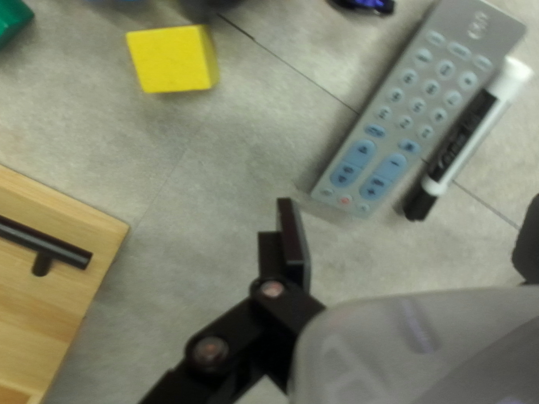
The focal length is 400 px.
dist the remote at (x=450, y=62) to the yellow block at (x=173, y=51)?
a) 14.7 cm
b) 28.7 cm
Answer:
a
In the real world, how wide is the yellow block?
a) 8.8 cm
b) 17.3 cm
c) 4.5 cm
Answer:
c
Find the distance between the remote at (x=450, y=62) and the camera.
a) 29.7 cm
b) 10.7 cm
c) 15.1 cm
d) 21.2 cm
Answer:
d
